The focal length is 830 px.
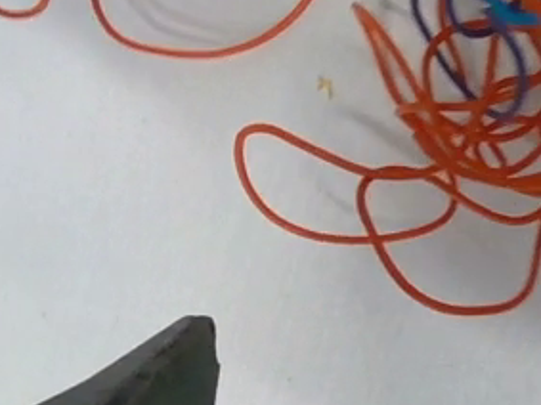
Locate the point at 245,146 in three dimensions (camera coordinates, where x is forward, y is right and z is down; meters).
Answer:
(0.215, -0.006, -0.015)

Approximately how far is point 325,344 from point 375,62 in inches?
2.86

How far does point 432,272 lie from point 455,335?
16 mm

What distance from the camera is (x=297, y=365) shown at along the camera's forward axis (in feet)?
0.711

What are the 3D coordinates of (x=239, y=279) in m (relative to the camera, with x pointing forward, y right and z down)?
(0.222, -0.008, 0.020)

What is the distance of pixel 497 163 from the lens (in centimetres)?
17.9

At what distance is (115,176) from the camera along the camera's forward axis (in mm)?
241

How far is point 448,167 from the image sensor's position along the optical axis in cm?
18.6

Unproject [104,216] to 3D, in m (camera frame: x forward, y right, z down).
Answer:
(0.245, -0.047, 0.004)

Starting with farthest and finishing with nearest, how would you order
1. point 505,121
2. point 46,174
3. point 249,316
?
point 46,174, point 249,316, point 505,121

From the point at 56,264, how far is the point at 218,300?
0.059 meters

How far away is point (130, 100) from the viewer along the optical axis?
0.234m

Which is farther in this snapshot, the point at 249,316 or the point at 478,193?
the point at 249,316

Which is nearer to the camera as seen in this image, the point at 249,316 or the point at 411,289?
the point at 411,289

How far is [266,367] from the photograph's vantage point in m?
0.222

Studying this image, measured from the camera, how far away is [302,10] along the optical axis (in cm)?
20.1

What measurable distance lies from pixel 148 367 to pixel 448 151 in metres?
0.096

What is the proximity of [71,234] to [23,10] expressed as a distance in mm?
65

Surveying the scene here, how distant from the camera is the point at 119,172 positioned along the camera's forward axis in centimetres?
24.0

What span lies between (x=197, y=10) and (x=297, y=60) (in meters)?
0.032

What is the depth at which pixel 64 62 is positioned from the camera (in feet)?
0.803

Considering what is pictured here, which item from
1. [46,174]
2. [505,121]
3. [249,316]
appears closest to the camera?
[505,121]
